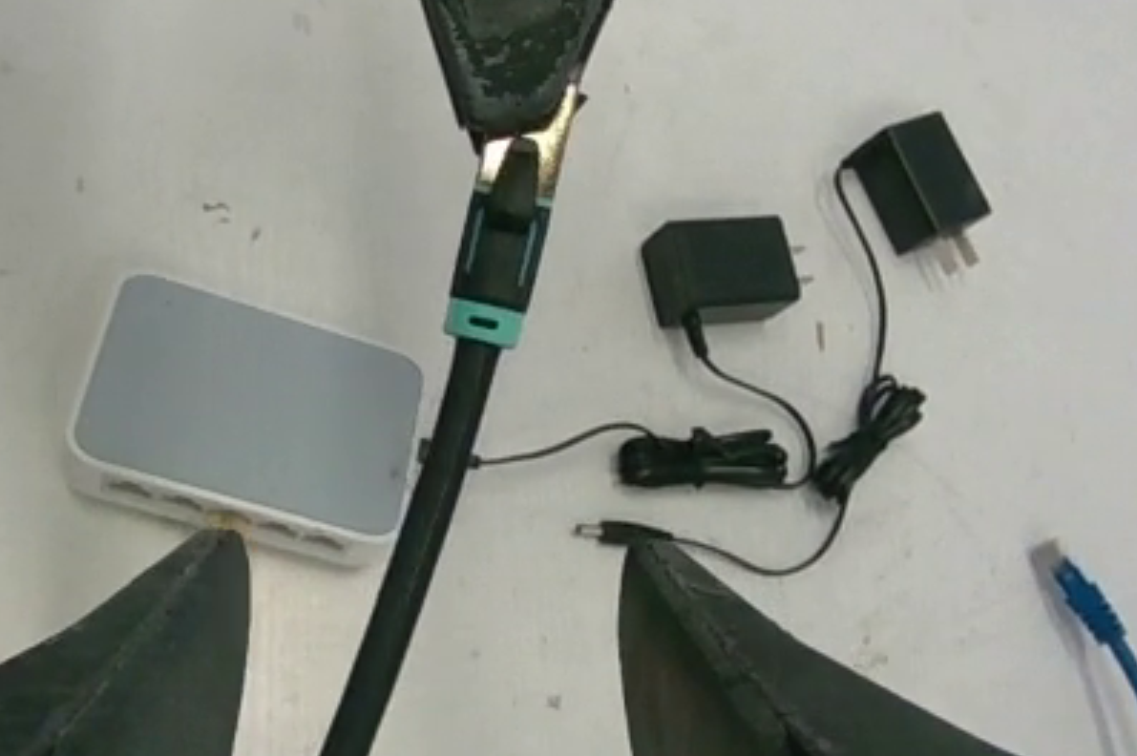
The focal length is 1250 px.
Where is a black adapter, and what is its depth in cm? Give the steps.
Location: (711, 259)
Edge pixels: (650, 277), (792, 263)
Apparent size = sqrt((792 - 650)**2 + (277 - 263)**2) = 143 px
True size ~ 5.5 cm
Distance = focal length * true size / apparent size = 1250 * 5.5 / 143 = 48.1 cm
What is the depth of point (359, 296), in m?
0.430
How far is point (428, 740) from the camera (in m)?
0.394
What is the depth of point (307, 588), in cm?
39.5
